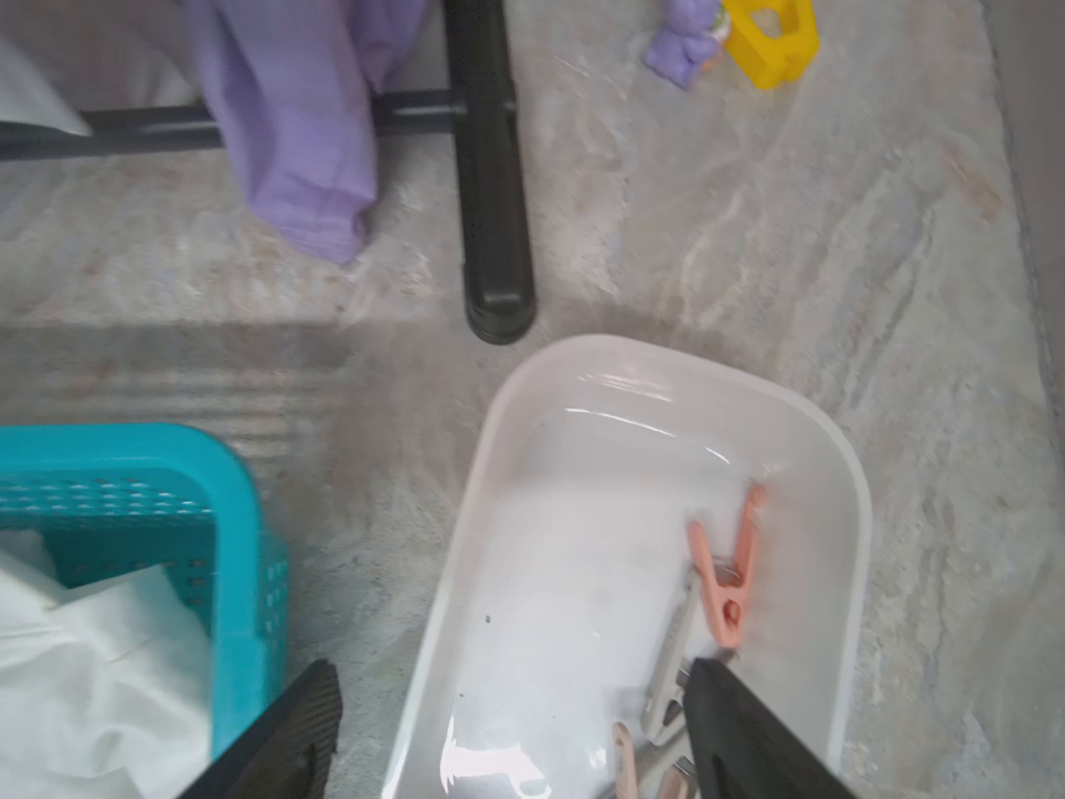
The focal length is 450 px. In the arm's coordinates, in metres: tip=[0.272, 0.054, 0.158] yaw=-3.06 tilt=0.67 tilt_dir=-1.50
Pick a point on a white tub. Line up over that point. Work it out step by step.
White tub: at (570, 554)
Spot straight below the gripper: (510, 586)
Offset right in the picture ≈ 0.032 m
Offset up in the picture ≈ 0.015 m
Picture right, in the arm's axes = (cos(yaw), sin(yaw)) = (cos(-3.06), sin(-3.06)) = (-0.997, -0.082)
Picture up, in the arm's axes = (-sin(yaw), cos(yaw)) = (0.082, -0.997)
Move = offset right × picture right + offset up × picture up = 0.032 × (-0.997, -0.082) + 0.015 × (0.082, -0.997) = (-0.031, -0.018) m
New position = tip + move = (0.272, 0.054) + (-0.031, -0.018) = (0.241, 0.036) m
Distance to move = √((-0.031)² + (-0.018)²) = 0.036 m
Already lined up (within 0.02 m)? 0.036 ≥ 0.02, so no
